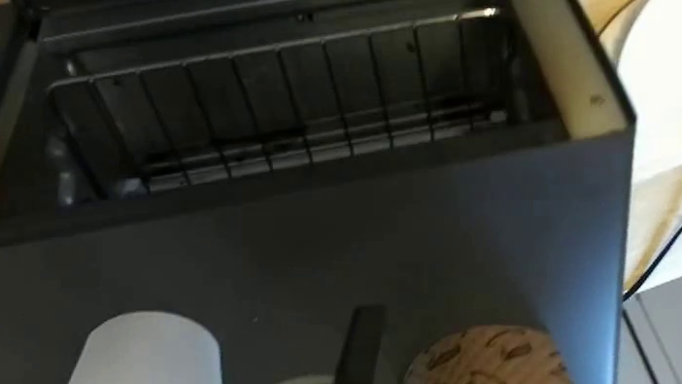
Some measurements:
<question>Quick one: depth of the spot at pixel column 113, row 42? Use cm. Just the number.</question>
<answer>43</answer>
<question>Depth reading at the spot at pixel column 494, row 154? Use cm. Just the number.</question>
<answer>28</answer>
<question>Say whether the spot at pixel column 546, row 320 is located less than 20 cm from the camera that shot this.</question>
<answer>No</answer>
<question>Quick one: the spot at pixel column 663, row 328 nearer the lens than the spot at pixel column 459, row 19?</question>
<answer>No</answer>
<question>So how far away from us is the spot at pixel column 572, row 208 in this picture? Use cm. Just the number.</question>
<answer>30</answer>
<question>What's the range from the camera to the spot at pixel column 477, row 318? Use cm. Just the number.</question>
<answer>34</answer>
